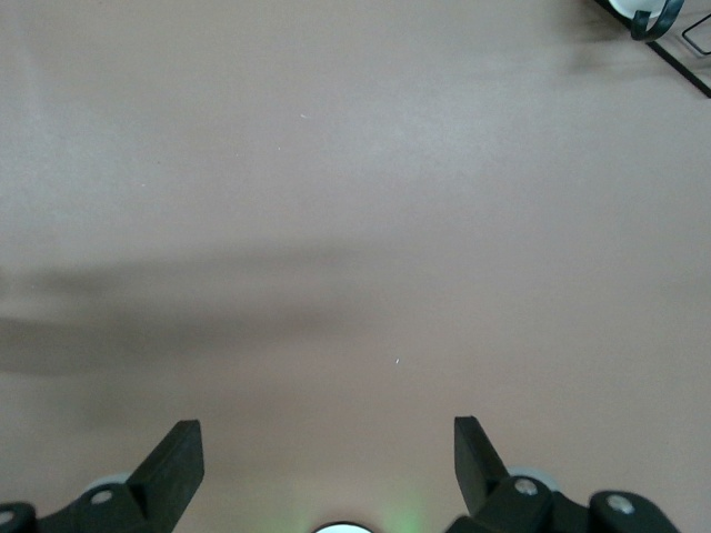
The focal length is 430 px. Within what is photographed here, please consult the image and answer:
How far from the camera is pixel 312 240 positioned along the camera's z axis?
0.61m

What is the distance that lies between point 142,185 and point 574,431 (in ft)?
2.44

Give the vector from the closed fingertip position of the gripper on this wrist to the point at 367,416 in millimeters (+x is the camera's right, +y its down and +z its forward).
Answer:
(25, 172, 505)

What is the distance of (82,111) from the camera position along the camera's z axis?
582mm

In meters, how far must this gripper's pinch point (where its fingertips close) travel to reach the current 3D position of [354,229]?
0.46

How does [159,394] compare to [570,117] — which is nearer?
[570,117]

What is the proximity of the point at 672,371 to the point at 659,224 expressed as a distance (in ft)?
0.75

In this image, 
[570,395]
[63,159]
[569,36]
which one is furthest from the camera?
[570,395]

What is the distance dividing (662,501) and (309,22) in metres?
0.90

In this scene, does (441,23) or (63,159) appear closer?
(441,23)

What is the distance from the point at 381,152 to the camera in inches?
23.08

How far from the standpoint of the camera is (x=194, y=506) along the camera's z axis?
70.9 cm

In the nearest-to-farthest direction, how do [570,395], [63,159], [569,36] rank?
[569,36], [63,159], [570,395]

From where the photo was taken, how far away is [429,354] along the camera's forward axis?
0.65m

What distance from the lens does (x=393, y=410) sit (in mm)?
666

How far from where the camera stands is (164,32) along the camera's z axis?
1.836 feet

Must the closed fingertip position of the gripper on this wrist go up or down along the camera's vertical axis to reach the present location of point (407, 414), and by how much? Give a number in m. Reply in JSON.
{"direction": "down", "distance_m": 0.168}

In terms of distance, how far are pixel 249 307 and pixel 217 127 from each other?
0.844 feet

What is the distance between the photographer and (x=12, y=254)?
62.5 cm

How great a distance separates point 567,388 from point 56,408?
80.0 centimetres

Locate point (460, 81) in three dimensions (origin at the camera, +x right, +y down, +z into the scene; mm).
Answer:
(135, -247, 565)

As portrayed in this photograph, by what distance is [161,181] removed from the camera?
23.62 inches

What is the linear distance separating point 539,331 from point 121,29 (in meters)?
0.71

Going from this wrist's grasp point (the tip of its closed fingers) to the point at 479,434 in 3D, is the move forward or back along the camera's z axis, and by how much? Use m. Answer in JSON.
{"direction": "back", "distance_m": 0.030}

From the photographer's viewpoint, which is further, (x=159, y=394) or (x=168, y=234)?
(x=159, y=394)

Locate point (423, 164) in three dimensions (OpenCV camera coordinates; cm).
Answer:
(9.0, -14.2, 58.8)

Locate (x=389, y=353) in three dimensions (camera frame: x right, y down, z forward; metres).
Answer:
(0.047, 0.128, 0.647)
